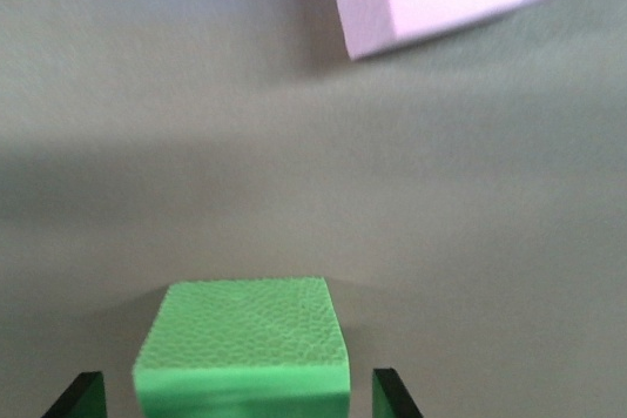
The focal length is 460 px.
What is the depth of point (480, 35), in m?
0.159
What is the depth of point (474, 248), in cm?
18.0
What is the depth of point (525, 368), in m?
0.194
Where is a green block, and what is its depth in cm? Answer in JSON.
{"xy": [242, 385], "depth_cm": 12.4}
